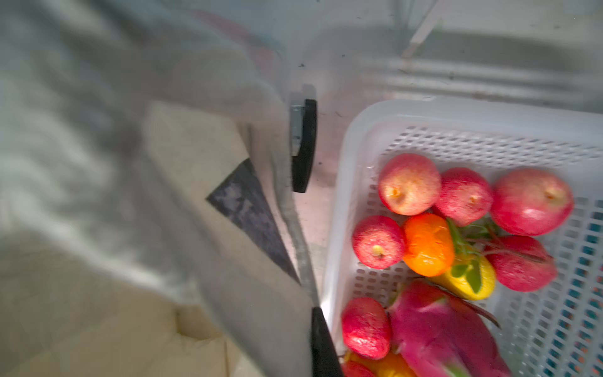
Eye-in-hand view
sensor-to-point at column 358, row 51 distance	9.8 inches.
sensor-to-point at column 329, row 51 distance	9.9 inches.
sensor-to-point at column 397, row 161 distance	8.3 inches.
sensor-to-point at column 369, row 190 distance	10.3 inches.
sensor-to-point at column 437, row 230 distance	8.3 inches.
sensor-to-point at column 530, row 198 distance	7.9 inches.
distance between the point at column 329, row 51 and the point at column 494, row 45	7.2 inches.
